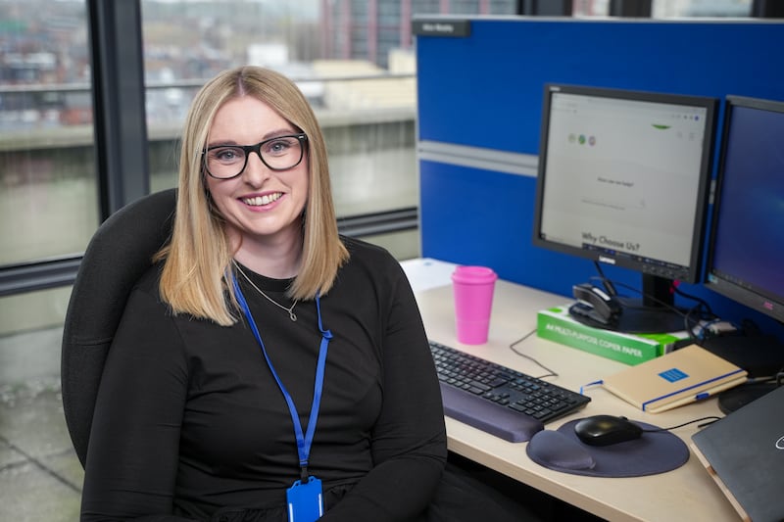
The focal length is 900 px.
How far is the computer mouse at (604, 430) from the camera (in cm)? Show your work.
Endpoints: (574, 430), (643, 430)
True span ~ 10.5 cm
Apparent span = 643 - 574 = 69 px
Distance from the camera = focal length * true span / apparent span = 900 * 10.5 / 69 = 137.0 cm
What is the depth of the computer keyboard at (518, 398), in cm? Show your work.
Endpoints: (429, 343), (589, 401)
True span ~ 28.9 cm
Apparent span = sqrt((589 - 429)**2 + (401 - 343)**2) = 170 px
Distance from the camera = focal length * true span / apparent span = 900 * 28.9 / 170 = 153.0 cm
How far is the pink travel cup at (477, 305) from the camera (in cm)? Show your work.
Endpoints: (474, 266), (474, 345)
True span ~ 15.9 cm
Apparent span = 345 - 266 = 79 px
Distance from the camera = focal length * true span / apparent span = 900 * 15.9 / 79 = 181.1 cm
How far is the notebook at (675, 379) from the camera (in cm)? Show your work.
Endpoints: (602, 386), (747, 371)
True span ~ 25.1 cm
Apparent span = sqrt((747 - 602)**2 + (386 - 371)**2) = 146 px
Distance from the camera = focal length * true span / apparent span = 900 * 25.1 / 146 = 154.7 cm
